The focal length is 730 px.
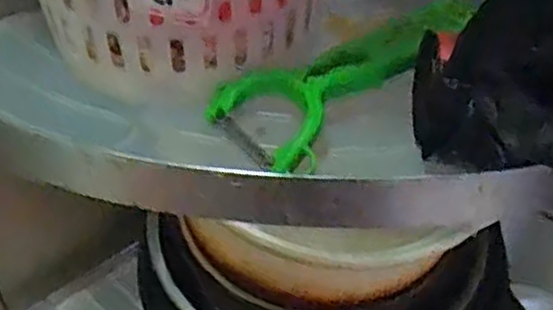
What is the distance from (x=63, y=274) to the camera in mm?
601

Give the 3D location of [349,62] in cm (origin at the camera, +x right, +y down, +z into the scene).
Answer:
(3.5, -4.5, 35.3)

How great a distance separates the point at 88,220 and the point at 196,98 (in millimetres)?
277

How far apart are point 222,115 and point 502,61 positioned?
0.482 ft

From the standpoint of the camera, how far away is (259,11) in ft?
1.12

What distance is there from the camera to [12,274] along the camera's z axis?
56.0cm

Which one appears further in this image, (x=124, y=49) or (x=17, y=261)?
(x=17, y=261)

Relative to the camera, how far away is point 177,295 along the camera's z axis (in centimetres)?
46.4

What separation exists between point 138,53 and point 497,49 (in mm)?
169

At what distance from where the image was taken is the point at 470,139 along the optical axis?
0.979 ft

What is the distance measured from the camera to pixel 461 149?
0.993 feet

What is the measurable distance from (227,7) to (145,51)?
1.79 inches

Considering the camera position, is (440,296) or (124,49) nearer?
(124,49)

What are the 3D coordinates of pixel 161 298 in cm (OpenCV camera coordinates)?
(-7.6, 9.5, 48.4)

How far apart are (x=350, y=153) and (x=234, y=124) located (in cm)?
5.8

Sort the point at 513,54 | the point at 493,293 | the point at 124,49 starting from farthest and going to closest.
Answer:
1. the point at 493,293
2. the point at 124,49
3. the point at 513,54

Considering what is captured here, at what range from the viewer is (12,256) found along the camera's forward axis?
21.80 inches

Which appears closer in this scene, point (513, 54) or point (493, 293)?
point (513, 54)

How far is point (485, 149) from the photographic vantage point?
298 millimetres

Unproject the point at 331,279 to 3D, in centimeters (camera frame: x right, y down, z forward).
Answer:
(3.0, 6.7, 38.8)

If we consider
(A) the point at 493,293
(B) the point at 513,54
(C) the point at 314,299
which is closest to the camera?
(B) the point at 513,54

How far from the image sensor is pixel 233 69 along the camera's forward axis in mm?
357
